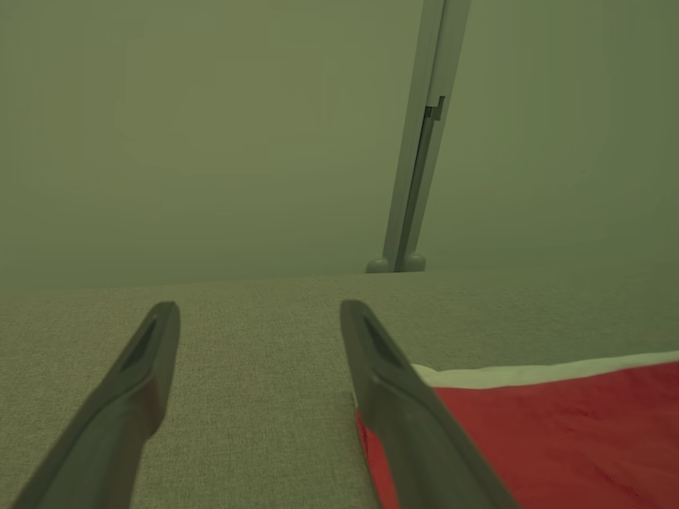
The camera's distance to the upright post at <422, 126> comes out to 26.6 inches.
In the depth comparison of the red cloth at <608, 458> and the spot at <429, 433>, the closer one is the spot at <429, 433>.
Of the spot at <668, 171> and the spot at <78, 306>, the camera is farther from the spot at <668, 171>.
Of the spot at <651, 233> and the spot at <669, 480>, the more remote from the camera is the spot at <651, 233>.
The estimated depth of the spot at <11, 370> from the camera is 9.2 inches.
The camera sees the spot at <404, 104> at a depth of 25.2 inches.
